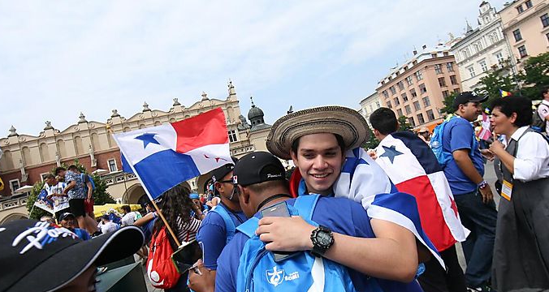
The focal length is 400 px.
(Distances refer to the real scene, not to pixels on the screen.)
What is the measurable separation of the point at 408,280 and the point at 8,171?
230 feet

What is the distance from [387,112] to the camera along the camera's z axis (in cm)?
408

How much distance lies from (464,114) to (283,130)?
3510 millimetres

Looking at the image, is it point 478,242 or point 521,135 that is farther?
point 478,242

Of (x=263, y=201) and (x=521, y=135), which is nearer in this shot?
(x=263, y=201)

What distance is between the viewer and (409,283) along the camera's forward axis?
6.06 feet

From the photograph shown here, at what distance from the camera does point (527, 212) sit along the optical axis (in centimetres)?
373

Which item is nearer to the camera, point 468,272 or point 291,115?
point 291,115

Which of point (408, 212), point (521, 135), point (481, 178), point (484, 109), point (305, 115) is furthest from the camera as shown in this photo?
point (484, 109)

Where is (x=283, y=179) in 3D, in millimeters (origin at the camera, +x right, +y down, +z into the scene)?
(44, 176, 2120)

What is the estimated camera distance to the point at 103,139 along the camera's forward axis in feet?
204

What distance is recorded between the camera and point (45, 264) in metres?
1.20

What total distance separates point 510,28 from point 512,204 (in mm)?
67283

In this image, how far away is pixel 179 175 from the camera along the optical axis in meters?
4.52

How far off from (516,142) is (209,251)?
289cm

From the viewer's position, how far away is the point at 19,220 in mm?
1336

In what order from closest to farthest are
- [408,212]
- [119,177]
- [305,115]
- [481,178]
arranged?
[408,212] < [305,115] < [481,178] < [119,177]

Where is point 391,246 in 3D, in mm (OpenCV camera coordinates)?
(458, 391, 1600)

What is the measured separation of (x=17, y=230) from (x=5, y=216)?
56.5 m

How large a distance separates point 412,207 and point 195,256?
2263 mm

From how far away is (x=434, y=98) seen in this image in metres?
75.7

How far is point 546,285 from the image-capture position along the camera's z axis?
145 inches

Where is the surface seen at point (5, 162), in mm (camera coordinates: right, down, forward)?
(-40123, 2481, 59322)
